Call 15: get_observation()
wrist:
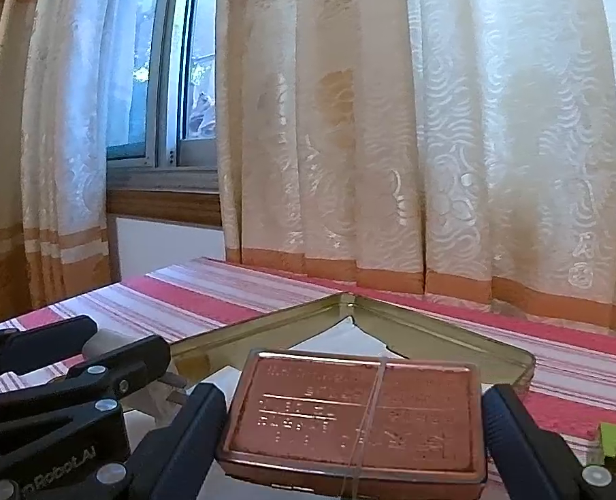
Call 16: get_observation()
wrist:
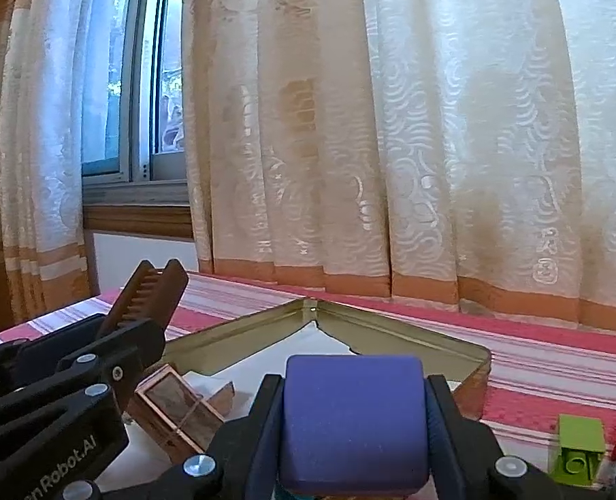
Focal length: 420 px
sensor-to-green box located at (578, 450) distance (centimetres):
18.9
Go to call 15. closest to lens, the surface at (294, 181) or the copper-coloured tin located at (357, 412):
copper-coloured tin located at (357, 412)
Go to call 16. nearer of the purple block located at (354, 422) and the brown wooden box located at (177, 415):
purple block
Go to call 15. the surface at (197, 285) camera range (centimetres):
57.7
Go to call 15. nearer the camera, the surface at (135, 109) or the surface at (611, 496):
surface at (611, 496)
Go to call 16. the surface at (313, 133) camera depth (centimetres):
54.8
